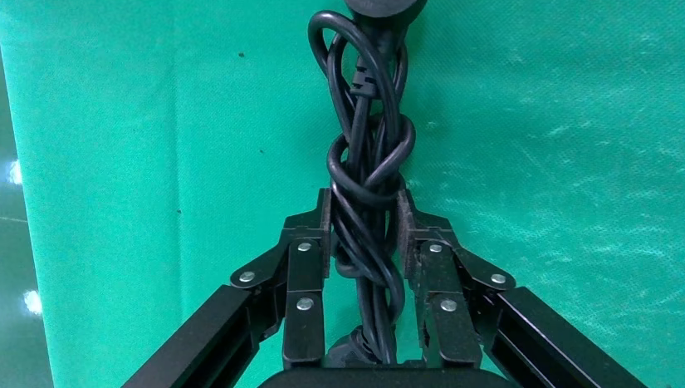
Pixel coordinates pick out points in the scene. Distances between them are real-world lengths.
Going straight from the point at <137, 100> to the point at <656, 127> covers 270 mm.
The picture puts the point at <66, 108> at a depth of 242 mm.
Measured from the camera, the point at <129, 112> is 227 mm away.
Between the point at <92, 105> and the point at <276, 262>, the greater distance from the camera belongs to the point at <92, 105>.
